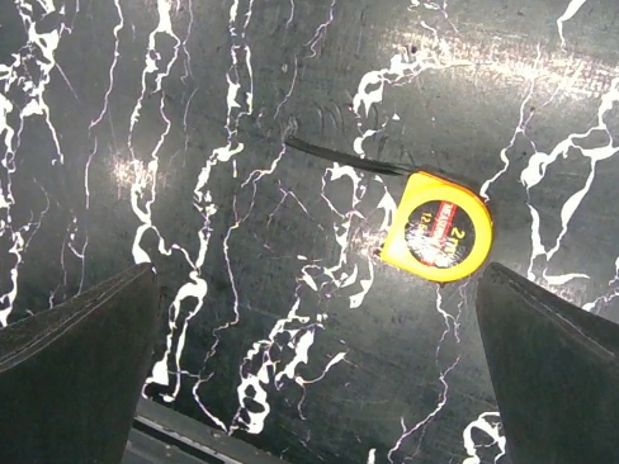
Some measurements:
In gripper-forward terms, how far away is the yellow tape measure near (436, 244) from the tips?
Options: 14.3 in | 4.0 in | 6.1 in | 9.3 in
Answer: 4.0 in
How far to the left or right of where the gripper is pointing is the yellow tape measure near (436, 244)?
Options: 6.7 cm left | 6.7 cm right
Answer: 6.7 cm right
